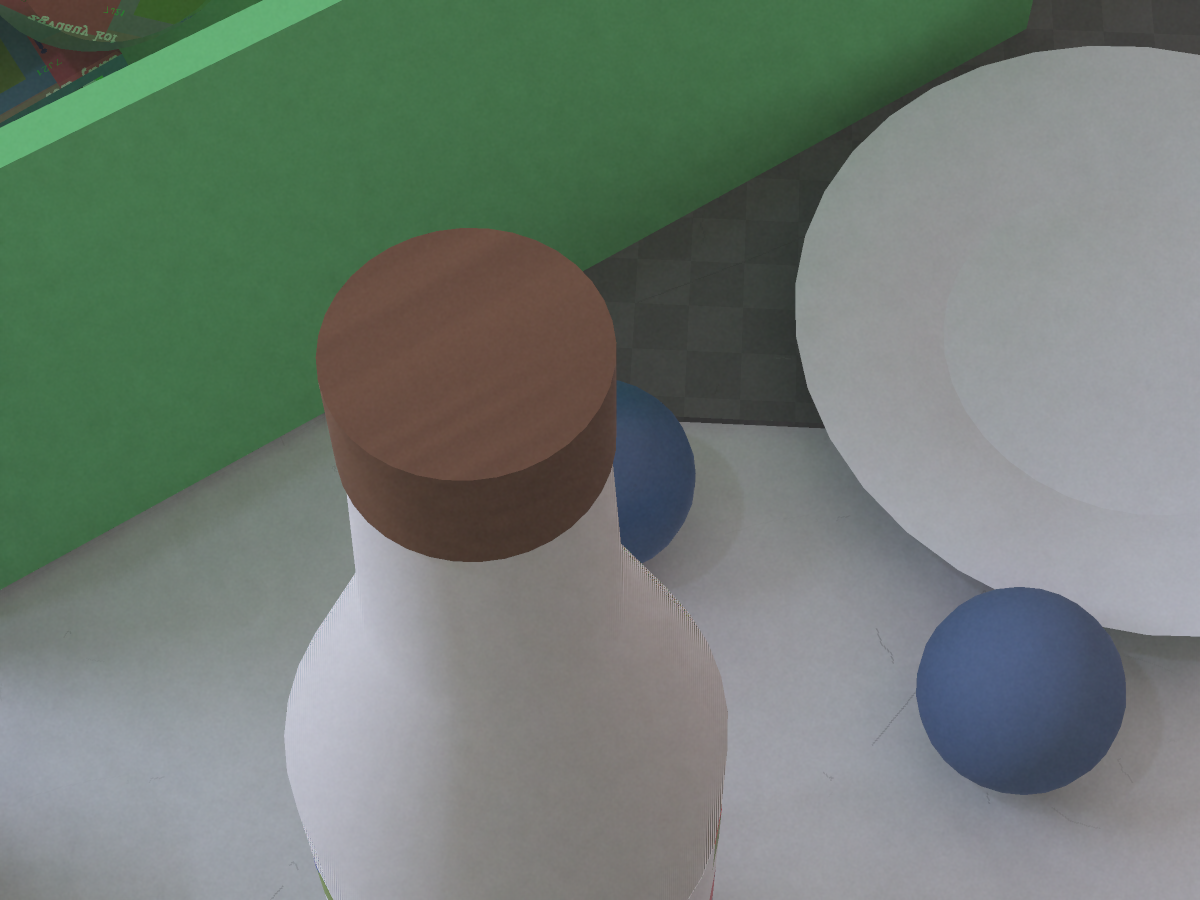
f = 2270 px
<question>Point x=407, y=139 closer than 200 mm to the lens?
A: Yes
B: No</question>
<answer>B</answer>
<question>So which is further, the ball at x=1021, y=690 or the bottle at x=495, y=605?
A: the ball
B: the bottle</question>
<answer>A</answer>
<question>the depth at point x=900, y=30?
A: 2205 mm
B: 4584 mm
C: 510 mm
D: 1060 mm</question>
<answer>C</answer>
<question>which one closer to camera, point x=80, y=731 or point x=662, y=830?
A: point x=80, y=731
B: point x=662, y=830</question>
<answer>B</answer>
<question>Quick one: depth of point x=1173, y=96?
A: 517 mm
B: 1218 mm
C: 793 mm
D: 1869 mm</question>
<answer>A</answer>
